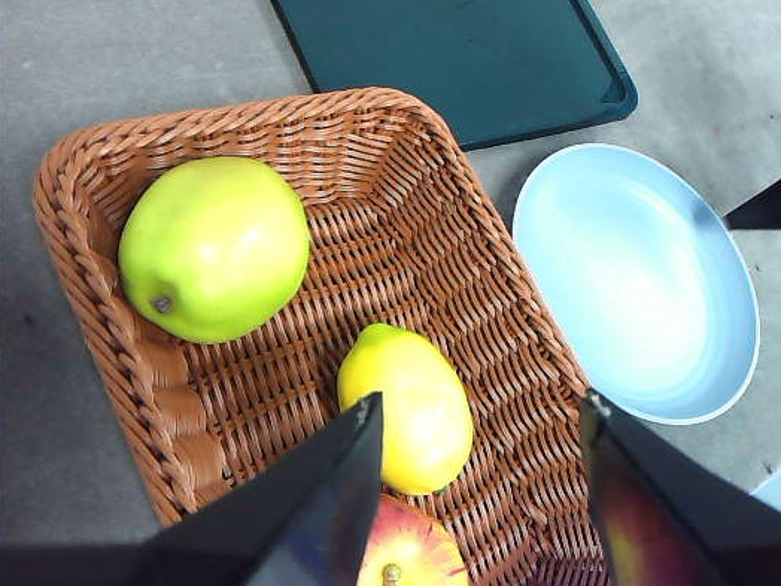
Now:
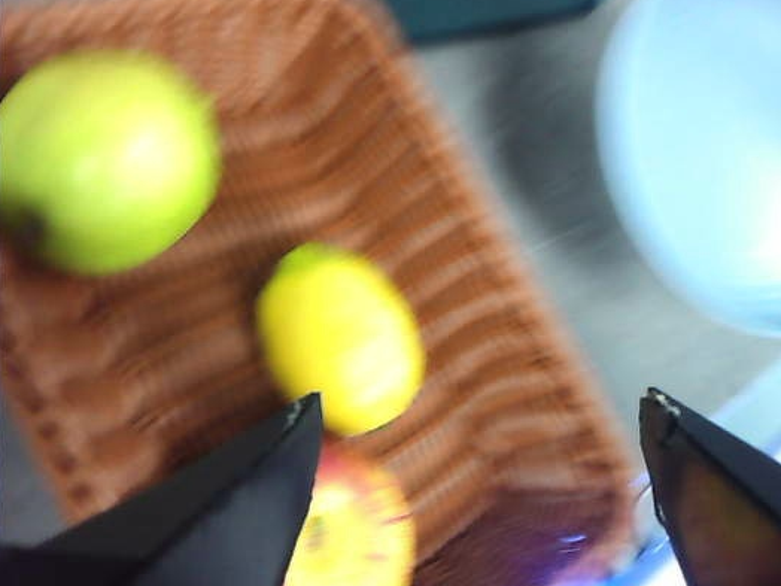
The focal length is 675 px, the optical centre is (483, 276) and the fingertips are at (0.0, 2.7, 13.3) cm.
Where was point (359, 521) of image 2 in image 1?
[430, 569]
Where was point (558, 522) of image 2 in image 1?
out of view
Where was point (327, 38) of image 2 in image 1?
[410, 134]
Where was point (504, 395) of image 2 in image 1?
[547, 466]
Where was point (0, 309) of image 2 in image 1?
[132, 368]
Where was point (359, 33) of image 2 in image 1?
[437, 131]
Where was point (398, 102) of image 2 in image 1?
[468, 190]
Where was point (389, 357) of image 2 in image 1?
[451, 423]
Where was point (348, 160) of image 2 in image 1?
[417, 245]
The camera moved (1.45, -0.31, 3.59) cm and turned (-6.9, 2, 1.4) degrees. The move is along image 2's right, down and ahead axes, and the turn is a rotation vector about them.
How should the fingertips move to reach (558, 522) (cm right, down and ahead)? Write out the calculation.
In image 1: out of view, so can't triangulate
Depth ≈ 30.4 cm
Right of the camera = (x - centre x) × depth / focal length = (558 - 483) × 30.4 / 675 = 3.4 cm
Down from the camera = (y - centre y) × depth / focal length = (522 - 276) × 30.4 / 675 = 11.1 cm
From the fingertips = (right, down, depth) - fingertips = (3.4, 11.1, 30.4) - (0.0, 2.7, 13.3) = (3.4, 8.4, 17.1) cm
Is that point where the fingertips would close? no
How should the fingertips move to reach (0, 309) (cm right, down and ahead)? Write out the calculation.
In image 1: (132, 368)
Lens distortion: small
With the camera's turn undone = (132, 368) rotated by (6.9, -2, -1.4) degrees = (107, 296)
Shift in x = 107 - 0 = 107 px
Pixels from centre = 107 - 483 = -376 px
Depth = (focal length × move right - pixels from centre × move ahead) / shift = (675 × 1.45 - (-376) × 3.59) / 107 = (978.75 - (-1349.84)) / 107 = 2328.59 / 107 = 21.8 cm
Right of the camera = (x - centre x) × depth / focal length = (0 - 483) × 21.8 / 675 = -15.6 cm
Down from the camera = (y - centre y) × depth / focal length = (309 - 276) × 21.8 / 675 = 1.1 cm
From the fingertips = (right, down, depth) - fingertips = (-15.6, 1.1, 21.8) - (0.0, 2.7, 13.3) = (-15.6, -1.6, 8.5) cm
Is that point where the fingertips would close? no
